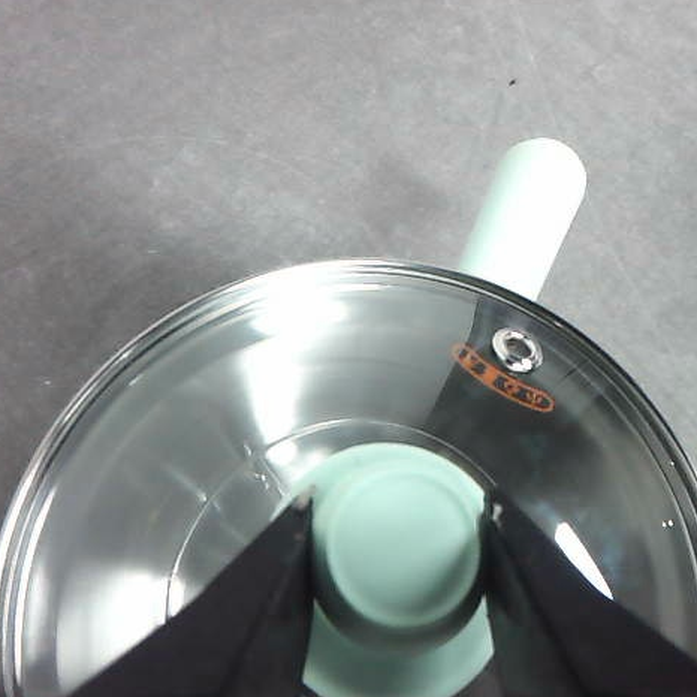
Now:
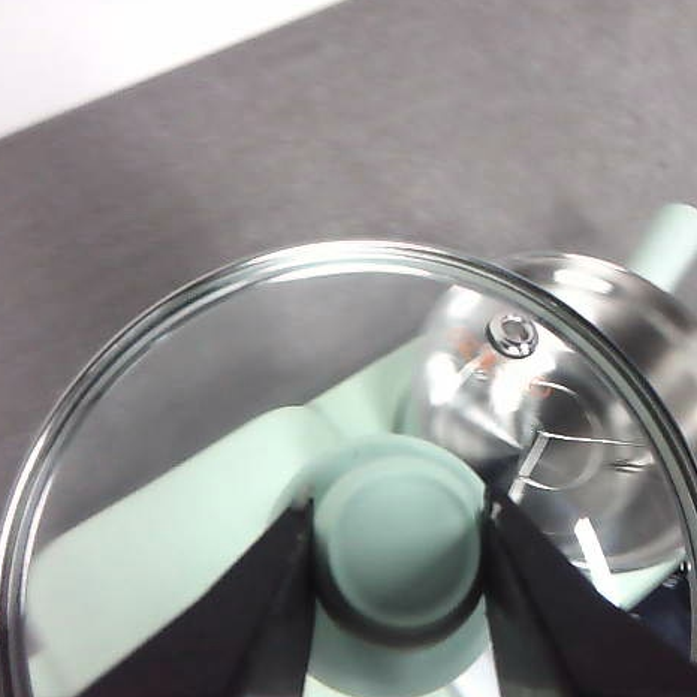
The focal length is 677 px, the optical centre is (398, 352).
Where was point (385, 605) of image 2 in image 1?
moved
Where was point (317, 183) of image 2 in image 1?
[1, 207]
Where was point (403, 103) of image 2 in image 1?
[125, 62]
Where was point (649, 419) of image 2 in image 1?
moved
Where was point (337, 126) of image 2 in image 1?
[25, 114]
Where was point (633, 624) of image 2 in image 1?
on the gripper
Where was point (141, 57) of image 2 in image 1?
out of view
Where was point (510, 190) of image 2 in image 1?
[303, 159]
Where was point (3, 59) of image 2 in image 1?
out of view
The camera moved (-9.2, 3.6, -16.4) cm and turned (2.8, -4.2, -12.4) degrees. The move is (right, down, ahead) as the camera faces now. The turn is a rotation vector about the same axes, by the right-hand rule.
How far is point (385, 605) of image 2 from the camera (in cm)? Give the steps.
Same point in image 1: it moved, so can't triangulate
Estimated depth ≈ 10.4 cm
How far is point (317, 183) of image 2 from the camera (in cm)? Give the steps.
Same point in image 1: (1, 207)
Lens distortion: small
With the camera's turn undone = (1, 207) rotated by (-2.8, 4.2, 12.4) degrees = (103, 173)
Disparity in x = 103 - 317 = -214 px
Pixels from centre = 103 - 398 = -295 px
Depth = (focal length · move right - pixels from centre · move ahead) / disparity = (677 · (-9.2) - (-295) · (-16.4)) / (-214) = (-6228.4 - 4838) / (-214) = -11066.4 / (-214) = 51.7 cm
